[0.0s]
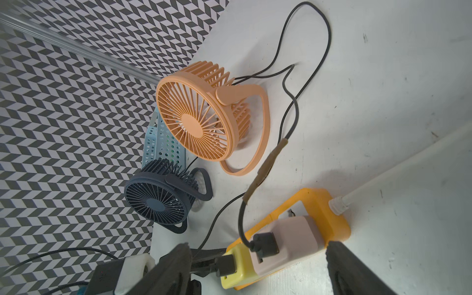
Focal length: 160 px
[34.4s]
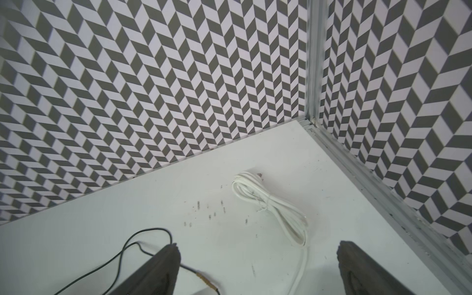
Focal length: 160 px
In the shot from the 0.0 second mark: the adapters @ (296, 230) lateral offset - 3.9 cm to the right
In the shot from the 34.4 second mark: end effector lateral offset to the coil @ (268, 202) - 4.4 cm to the right
